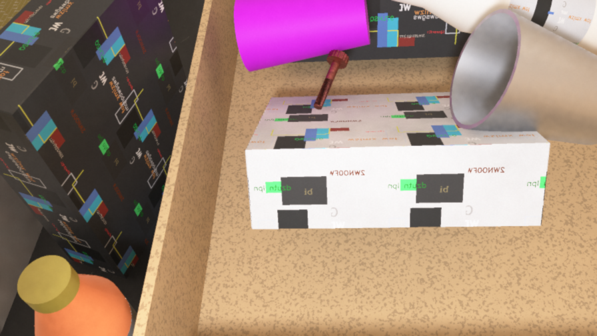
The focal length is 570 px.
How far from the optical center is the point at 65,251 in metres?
0.505

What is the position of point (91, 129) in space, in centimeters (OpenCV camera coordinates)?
(-14.8, -2.7, 40.8)

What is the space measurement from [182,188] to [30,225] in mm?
194

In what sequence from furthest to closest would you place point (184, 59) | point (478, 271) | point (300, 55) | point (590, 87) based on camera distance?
1. point (184, 59)
2. point (300, 55)
3. point (478, 271)
4. point (590, 87)

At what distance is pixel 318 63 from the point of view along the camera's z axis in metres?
0.651

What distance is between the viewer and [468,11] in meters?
0.473

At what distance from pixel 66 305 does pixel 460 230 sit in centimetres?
33.2

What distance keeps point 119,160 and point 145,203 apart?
66mm

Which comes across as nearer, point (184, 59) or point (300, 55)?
point (300, 55)

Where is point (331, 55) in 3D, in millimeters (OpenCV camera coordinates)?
(29, -101, 506)

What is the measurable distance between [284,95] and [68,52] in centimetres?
28.9

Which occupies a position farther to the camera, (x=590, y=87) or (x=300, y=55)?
(x=300, y=55)

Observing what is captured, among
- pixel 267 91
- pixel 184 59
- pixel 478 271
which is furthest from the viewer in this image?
pixel 184 59

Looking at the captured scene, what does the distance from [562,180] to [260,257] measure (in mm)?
289

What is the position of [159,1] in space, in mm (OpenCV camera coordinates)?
(-110, -132, 449)

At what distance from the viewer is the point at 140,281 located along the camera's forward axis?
502mm

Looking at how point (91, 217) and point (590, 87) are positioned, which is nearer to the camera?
point (590, 87)

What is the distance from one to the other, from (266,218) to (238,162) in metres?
0.164

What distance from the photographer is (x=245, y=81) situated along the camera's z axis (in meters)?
0.643

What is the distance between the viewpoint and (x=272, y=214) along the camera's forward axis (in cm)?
41.7

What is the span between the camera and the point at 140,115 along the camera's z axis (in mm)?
463

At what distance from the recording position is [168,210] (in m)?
0.400

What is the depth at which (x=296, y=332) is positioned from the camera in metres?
0.460
